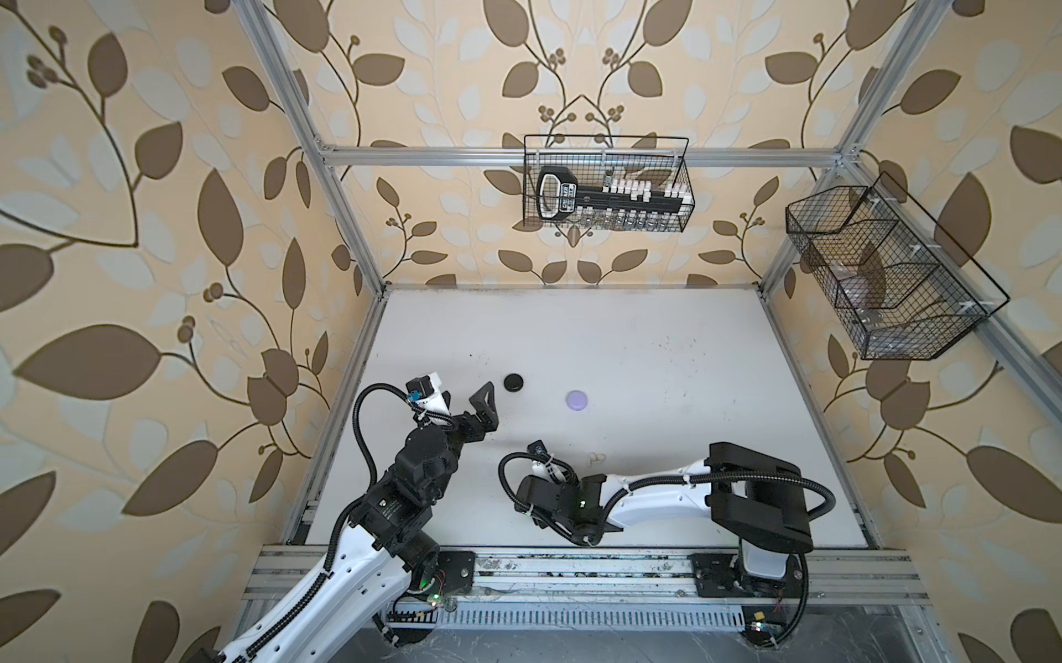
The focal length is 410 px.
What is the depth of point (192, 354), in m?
0.63
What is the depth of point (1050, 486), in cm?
55.4
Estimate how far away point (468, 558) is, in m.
0.77
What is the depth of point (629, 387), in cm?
102.0
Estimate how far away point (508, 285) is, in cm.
123.9
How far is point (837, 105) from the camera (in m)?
0.86
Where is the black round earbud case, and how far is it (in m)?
(513, 382), 1.010 m
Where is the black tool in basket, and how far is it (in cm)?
(559, 196), 85.2 cm
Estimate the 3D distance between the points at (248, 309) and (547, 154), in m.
0.68
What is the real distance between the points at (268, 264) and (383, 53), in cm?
47.3
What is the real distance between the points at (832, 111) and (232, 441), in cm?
134.4
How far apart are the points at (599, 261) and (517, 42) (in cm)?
58.2
